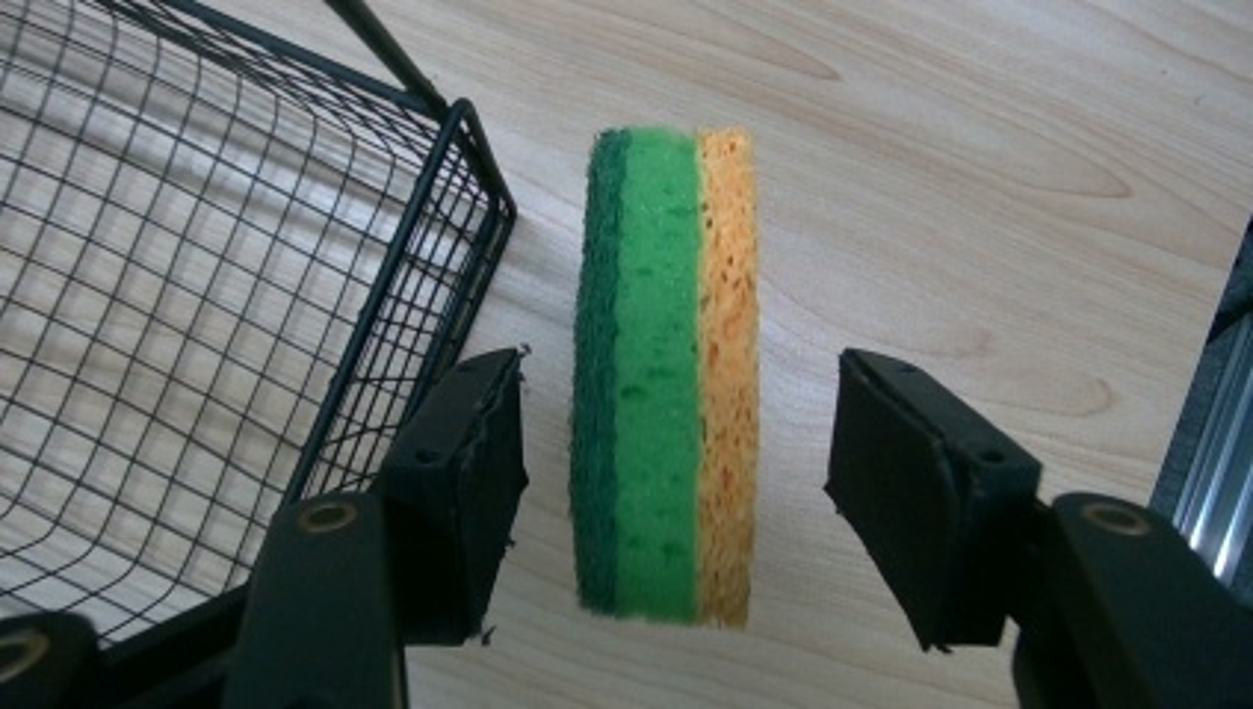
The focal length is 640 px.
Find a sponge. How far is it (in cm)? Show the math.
Location: (663, 420)
Edge pixels: (663, 131), (663, 618)
Size in pixels = 618 − 131 = 487 px
Real size ≈ 7.4 cm
Distance from the camera = focal length × real size ÷ size in pixels = 640 × 7.4 ÷ 487 = 9.7 cm
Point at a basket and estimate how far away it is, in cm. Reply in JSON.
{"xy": [258, 205], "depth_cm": 18.9}
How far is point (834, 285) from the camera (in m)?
0.19
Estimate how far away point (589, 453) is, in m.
0.09
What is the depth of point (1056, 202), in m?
0.20
